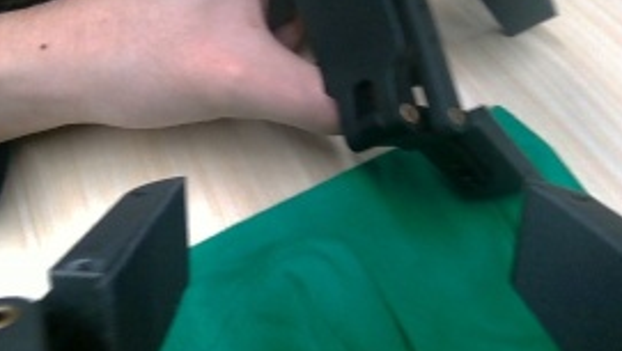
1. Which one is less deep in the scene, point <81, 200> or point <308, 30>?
point <308, 30>
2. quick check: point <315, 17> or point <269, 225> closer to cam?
point <315, 17>
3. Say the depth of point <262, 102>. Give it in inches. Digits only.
6.3
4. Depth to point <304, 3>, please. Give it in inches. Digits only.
5.8
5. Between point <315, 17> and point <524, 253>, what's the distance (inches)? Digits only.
3.5
